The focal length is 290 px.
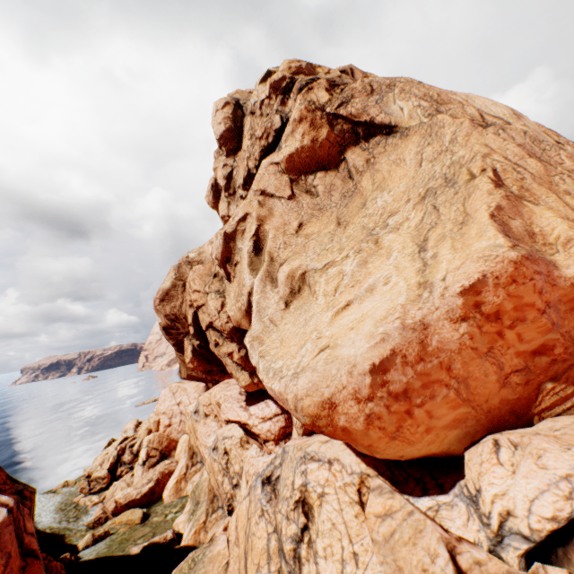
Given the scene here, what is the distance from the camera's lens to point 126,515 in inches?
1117

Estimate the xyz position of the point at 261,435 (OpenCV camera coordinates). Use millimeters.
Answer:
(-1660, 9641, 18641)

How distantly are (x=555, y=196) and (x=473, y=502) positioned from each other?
33.1ft

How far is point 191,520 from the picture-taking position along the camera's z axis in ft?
78.5

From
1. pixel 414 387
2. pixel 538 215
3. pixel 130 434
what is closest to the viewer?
pixel 414 387

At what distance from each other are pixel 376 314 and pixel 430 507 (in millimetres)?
5554

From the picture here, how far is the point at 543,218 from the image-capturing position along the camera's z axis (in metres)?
9.09

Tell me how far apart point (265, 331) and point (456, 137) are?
11373 millimetres

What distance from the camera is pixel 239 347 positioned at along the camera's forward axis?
15.4m

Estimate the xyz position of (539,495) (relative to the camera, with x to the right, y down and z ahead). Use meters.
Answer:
(5.55, 4.59, 6.31)

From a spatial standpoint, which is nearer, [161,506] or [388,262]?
[388,262]

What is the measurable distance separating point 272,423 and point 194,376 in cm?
1876

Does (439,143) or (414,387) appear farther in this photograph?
(439,143)

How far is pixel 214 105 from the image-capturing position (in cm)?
1878

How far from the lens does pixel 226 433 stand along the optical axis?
23.3m

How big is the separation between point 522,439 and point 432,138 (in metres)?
12.0

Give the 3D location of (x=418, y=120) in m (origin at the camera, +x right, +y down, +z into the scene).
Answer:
(6.87, -8.70, 15.01)

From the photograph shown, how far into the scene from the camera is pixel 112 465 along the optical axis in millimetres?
37781

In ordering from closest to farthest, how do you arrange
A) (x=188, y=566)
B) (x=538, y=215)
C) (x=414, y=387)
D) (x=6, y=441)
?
1. (x=414, y=387)
2. (x=538, y=215)
3. (x=188, y=566)
4. (x=6, y=441)

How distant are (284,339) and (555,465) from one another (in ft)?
23.4

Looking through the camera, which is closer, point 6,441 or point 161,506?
point 161,506

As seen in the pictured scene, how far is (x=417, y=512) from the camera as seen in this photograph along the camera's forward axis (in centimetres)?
754

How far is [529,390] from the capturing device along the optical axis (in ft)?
27.3
